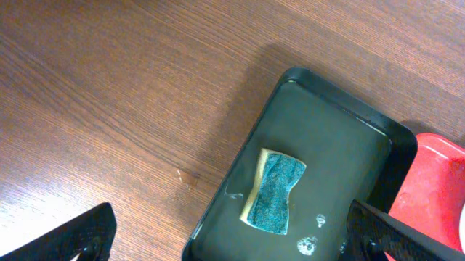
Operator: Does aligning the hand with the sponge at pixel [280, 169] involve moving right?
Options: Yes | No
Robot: Yes
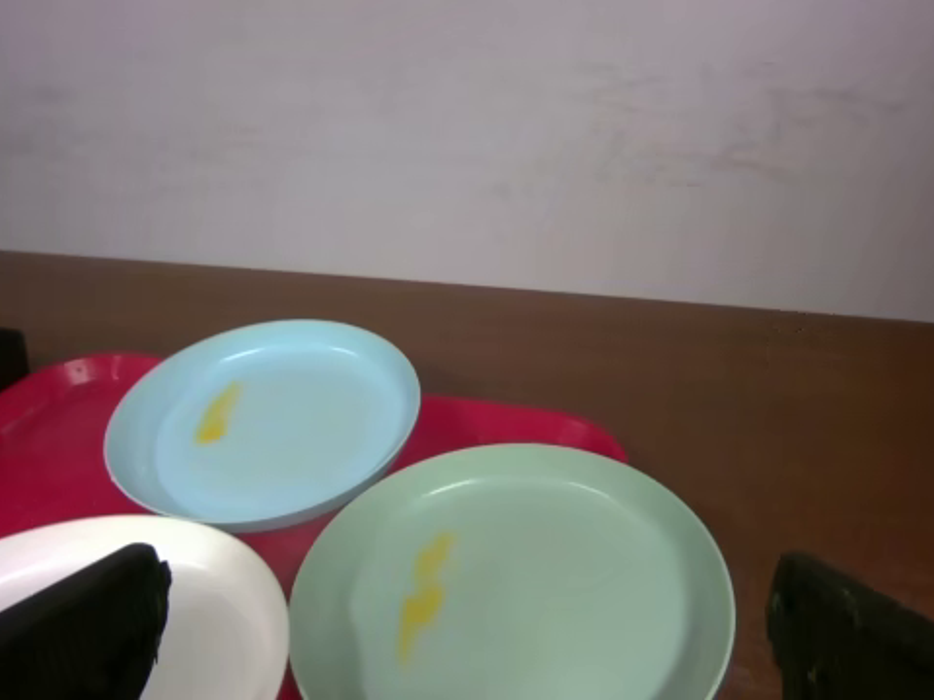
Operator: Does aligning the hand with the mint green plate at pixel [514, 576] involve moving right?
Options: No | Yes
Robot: Yes
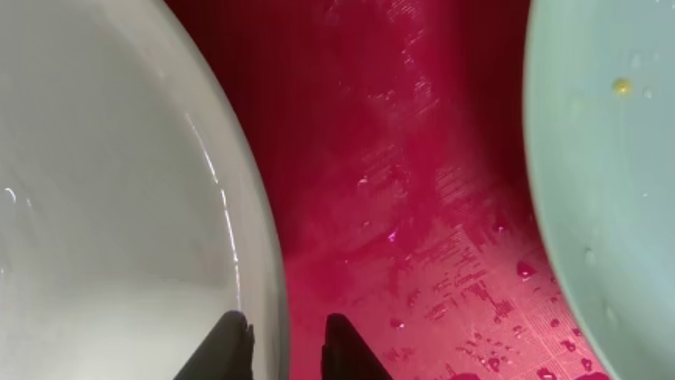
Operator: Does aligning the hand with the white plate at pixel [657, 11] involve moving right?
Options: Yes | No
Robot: Yes
